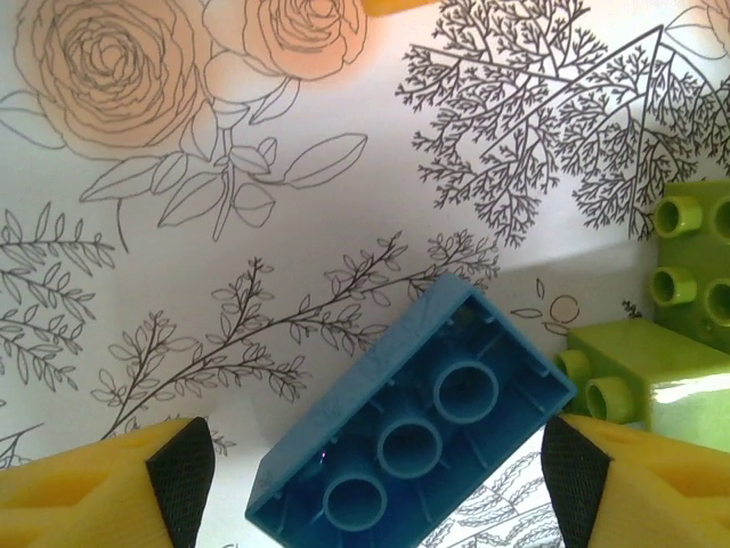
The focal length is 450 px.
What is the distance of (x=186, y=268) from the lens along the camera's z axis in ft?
0.333

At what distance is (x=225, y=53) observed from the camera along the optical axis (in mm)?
95

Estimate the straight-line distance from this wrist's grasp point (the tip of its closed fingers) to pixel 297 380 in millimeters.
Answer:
25

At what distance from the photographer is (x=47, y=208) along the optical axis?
97mm

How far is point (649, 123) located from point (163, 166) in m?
0.112

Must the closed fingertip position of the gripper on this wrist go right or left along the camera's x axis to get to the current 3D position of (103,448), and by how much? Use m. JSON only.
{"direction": "left", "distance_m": 0.048}

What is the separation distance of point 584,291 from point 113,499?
0.104 meters

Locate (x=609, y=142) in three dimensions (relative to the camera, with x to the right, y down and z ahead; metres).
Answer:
(0.057, -0.031, 0.103)

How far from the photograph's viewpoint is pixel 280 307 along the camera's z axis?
0.343ft

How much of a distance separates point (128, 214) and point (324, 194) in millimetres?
44

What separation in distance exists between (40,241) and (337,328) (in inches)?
2.73

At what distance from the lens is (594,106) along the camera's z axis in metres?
0.102

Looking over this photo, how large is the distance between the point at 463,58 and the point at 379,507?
3.89 inches

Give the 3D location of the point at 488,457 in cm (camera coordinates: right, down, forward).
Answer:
(2.6, 3.9, 9.5)

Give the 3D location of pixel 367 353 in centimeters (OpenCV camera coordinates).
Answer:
(0.0, 1.9, 10.6)

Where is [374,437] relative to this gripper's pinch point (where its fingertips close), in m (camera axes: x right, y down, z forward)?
(-0.001, 0.001, 0.003)

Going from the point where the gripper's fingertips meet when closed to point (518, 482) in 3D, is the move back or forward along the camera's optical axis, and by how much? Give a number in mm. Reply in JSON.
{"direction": "forward", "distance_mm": 23}

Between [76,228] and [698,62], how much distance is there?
0.147 meters

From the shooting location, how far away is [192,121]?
0.096 m

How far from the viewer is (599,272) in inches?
4.27

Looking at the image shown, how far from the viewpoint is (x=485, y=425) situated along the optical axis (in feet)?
0.321

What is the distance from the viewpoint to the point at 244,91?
0.096 metres
